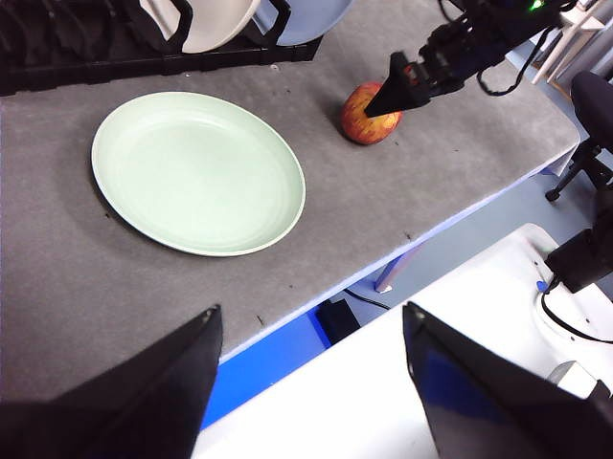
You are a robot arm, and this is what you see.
Only counting the approach direction, the apple at <369, 115> is forward of the fingertip plane by forty-three centimetres.
Lining my fingers up with the apple at <369, 115> takes a sideways move of seven centimetres to the right.
Aligning the fingers with the apple at <369, 115>, as seen in the wrist camera, takes a vertical move of two centimetres up.
